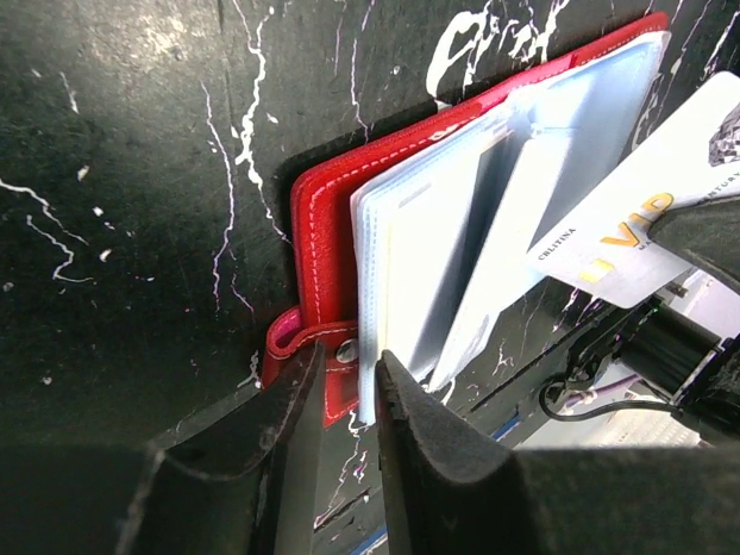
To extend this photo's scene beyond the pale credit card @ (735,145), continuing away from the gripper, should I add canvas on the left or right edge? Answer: right
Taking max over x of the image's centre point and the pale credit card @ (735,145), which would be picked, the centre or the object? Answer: the object
